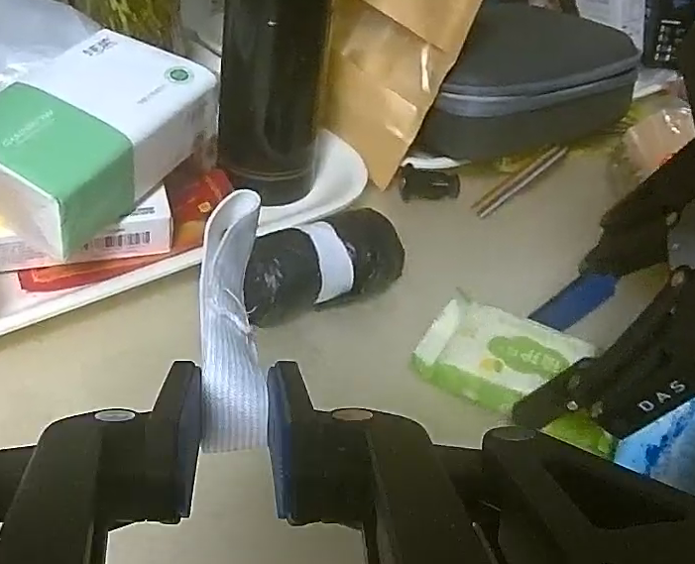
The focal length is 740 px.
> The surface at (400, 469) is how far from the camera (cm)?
approximately 9.0 centimetres
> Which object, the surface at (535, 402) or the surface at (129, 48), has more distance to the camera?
the surface at (129, 48)
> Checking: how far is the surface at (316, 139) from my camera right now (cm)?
approximately 45.9 centimetres
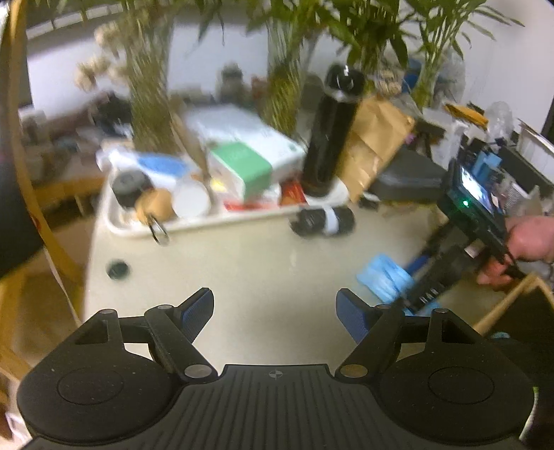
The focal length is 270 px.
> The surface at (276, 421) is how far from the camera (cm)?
approximately 4.3 centimetres
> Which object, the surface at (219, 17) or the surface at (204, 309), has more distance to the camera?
the surface at (219, 17)
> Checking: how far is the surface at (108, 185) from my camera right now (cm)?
approximately 40.2 centimetres
